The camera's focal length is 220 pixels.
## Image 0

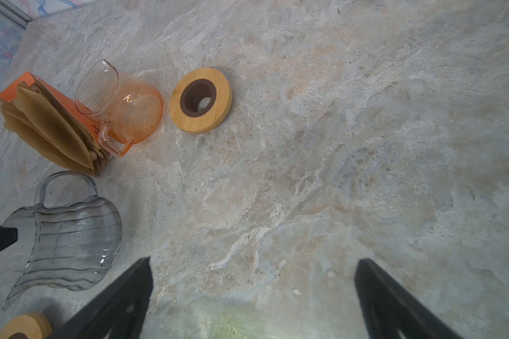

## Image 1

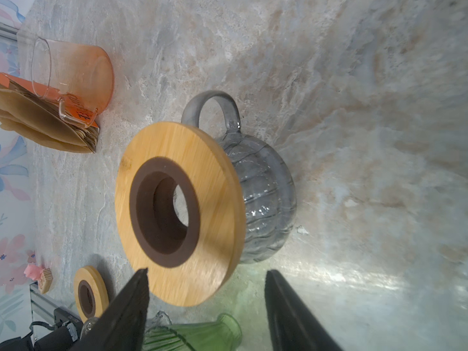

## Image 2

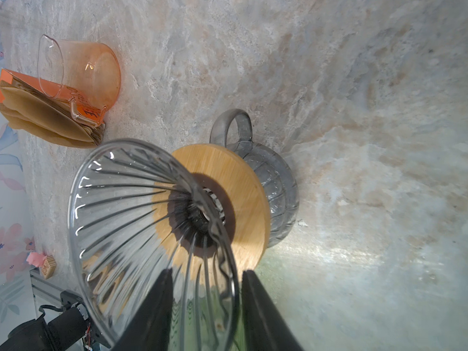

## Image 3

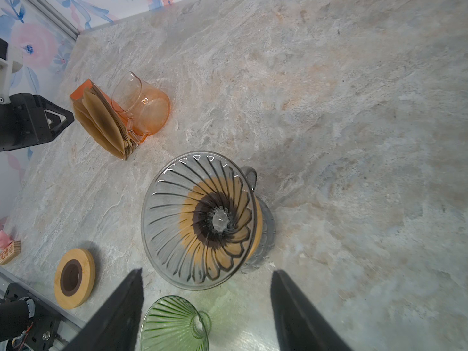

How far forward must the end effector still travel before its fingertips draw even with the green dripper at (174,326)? 4.2 in
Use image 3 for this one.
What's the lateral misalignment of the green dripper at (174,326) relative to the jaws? left by 1.7 in
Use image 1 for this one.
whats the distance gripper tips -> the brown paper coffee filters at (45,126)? 14.1 in
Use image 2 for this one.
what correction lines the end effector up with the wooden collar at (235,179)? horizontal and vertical right by 0.8 in, then up by 0.5 in
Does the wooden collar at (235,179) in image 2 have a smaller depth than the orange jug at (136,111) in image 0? yep
